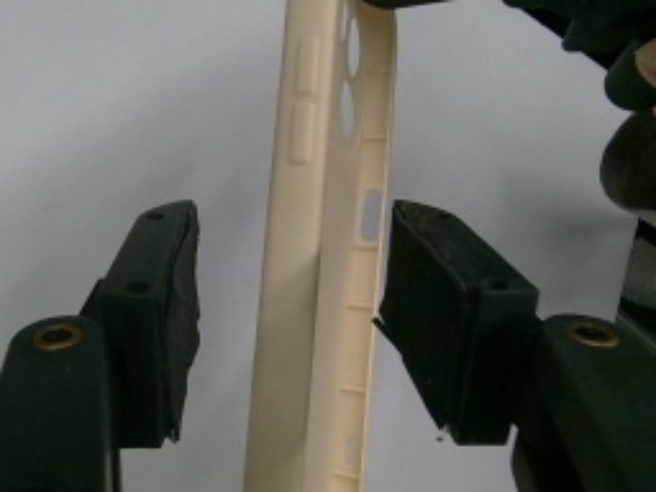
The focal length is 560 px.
**Question:** Work out how far the spot at pixel (152, 336) is from the camera's viewpoint.
**Answer:** approximately 7.4 centimeters

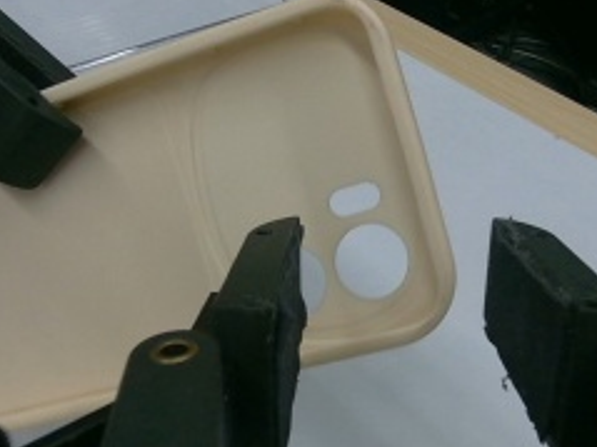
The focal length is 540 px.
**Question:** Work out how far the spot at pixel (103, 116) is from the camera's viewpoint.
**Answer:** approximately 14.2 centimeters

